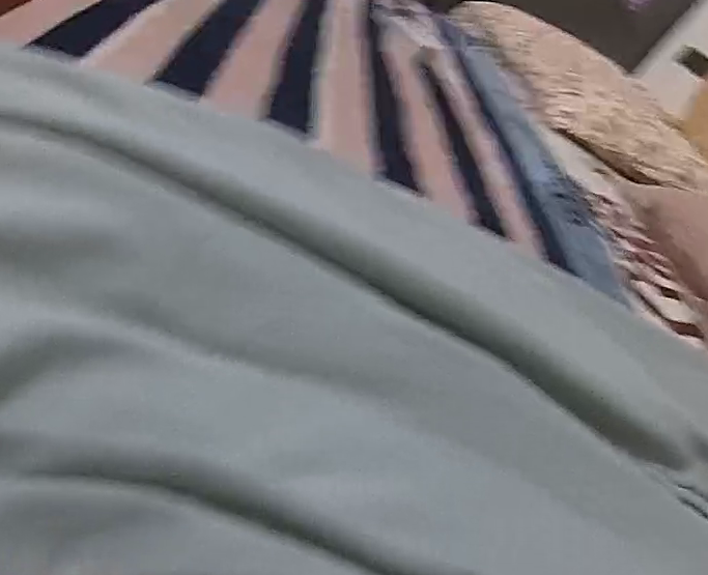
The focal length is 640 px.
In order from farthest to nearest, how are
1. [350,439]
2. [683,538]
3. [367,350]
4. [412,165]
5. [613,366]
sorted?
[412,165], [613,366], [683,538], [367,350], [350,439]

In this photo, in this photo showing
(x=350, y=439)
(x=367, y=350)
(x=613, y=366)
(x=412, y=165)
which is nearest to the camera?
(x=350, y=439)

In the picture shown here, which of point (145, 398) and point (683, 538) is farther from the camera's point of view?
point (683, 538)

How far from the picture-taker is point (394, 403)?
0.199 meters

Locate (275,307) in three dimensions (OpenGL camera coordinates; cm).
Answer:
(-2.4, -0.6, -19.3)

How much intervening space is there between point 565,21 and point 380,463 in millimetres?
1387

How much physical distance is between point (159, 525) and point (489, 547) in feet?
0.326

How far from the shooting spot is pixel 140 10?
0.417 meters

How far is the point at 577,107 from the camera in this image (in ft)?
2.565

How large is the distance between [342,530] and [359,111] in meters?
0.348

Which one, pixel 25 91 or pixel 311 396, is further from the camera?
pixel 25 91

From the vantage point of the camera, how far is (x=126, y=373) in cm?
15.5

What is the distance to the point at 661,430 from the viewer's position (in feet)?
0.908

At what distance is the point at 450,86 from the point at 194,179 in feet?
1.756

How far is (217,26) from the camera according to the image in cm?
46.1

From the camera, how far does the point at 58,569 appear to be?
10.7cm

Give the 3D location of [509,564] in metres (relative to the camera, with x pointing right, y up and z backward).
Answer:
(0.049, -0.077, -0.172)

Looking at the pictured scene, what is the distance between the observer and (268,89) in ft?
1.288

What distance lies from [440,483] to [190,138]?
0.181m

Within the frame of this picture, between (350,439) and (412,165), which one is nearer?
(350,439)

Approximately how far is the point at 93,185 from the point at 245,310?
0.059 m

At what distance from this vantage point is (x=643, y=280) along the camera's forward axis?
0.512m

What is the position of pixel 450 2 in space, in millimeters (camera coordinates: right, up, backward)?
(288, 758, -1558)
